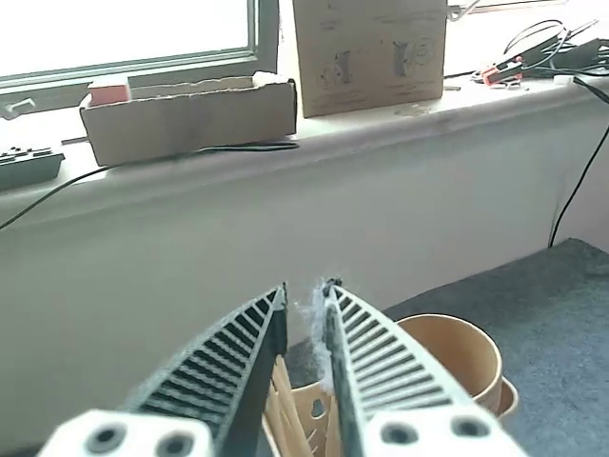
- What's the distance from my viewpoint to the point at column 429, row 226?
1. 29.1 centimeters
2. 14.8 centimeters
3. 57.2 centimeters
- 3.
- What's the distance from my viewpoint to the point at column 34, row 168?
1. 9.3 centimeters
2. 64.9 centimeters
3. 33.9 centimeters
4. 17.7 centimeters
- 3.
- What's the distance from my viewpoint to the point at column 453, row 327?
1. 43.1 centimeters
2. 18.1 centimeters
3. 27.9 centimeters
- 3.
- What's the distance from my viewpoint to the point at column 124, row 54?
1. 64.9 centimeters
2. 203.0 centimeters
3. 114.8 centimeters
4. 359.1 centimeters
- 1.
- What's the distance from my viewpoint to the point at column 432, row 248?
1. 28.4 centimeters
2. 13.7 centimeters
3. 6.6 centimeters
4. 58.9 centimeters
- 4.
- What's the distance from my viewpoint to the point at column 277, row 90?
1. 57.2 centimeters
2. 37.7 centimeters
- 2.
